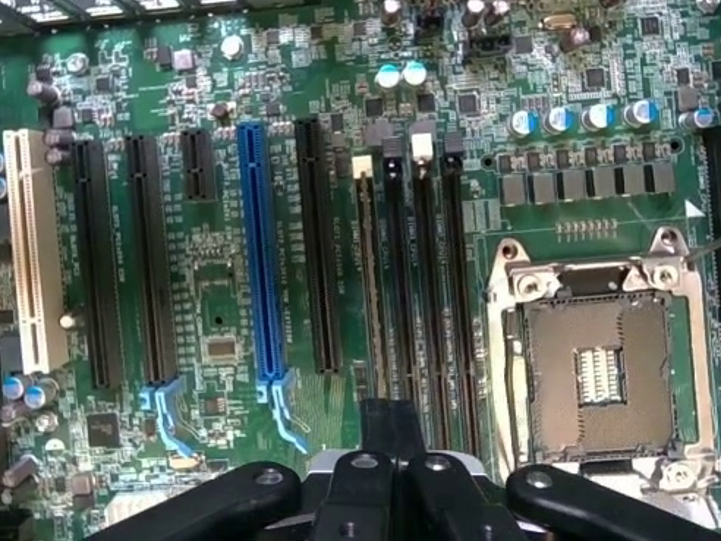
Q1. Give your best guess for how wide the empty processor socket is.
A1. 4.8cm.

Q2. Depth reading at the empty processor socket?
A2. 20.6cm.

